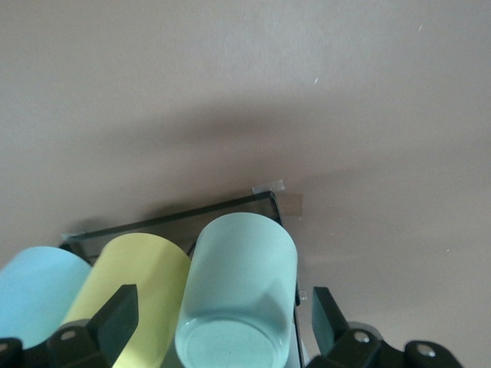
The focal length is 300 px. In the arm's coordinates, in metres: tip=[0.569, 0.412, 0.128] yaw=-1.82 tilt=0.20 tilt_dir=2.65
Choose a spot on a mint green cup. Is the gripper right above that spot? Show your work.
Mint green cup: pixel (235, 316)
Where the gripper would land: (227, 293)
Gap right in the picture ≈ 0.006 m
Gap up in the picture ≈ 0.001 m
Picture right, in the arm's axes = (cos(yaw), sin(yaw)) = (cos(-1.82), sin(-1.82)) = (-0.247, -0.969)
Picture up, in the arm's axes = (-sin(yaw), cos(yaw)) = (0.969, -0.247)
Move = gap right × picture right + gap up × picture up = 0.006 × (-0.247, -0.969) + 0.001 × (0.969, -0.247) = (-0.001, -0.006) m
New position = tip + move = (0.569, 0.412) + (-0.001, -0.006) = (0.568, 0.406) m
Length of the move = √((-0.001)² + (-0.006)²) = 0.006 m
Lined up (within 0.02 m)? 0.006 < 0.02, so yes
